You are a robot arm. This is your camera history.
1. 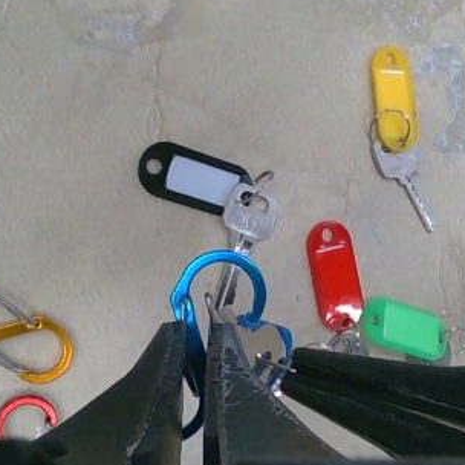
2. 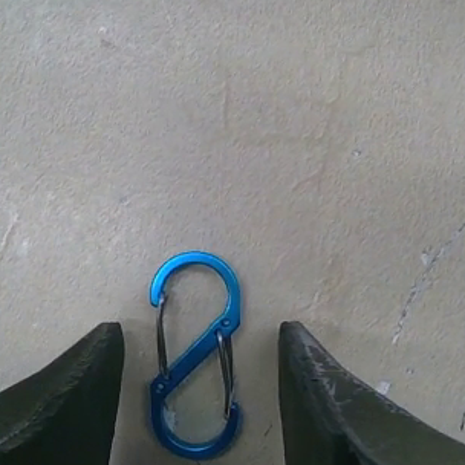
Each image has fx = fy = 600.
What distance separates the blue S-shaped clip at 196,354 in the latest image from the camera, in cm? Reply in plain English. I'd say 15.0 cm.
